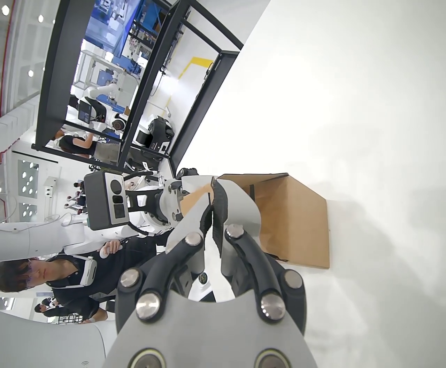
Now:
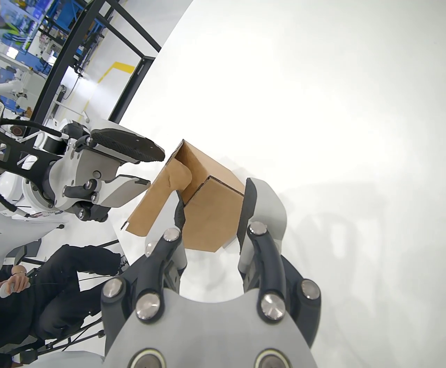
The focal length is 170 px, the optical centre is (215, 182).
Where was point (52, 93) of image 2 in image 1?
[146, 95]
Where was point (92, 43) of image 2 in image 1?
[172, 41]
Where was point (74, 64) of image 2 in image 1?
[161, 64]
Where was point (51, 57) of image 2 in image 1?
[139, 58]
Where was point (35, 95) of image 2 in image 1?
[129, 93]
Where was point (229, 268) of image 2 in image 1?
hidden
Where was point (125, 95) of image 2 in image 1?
[203, 91]
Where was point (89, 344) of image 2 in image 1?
hidden
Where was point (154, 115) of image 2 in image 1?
[234, 116]
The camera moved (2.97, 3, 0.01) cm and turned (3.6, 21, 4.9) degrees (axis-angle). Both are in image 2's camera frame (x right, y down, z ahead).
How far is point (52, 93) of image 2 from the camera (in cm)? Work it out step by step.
Same point in image 1: (146, 95)
Lens distortion: too large to triangulate
Depth ≈ 56.3 cm
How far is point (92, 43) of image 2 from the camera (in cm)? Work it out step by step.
Same point in image 1: (172, 41)
Lens distortion: too large to triangulate
Depth ≈ 255.5 cm
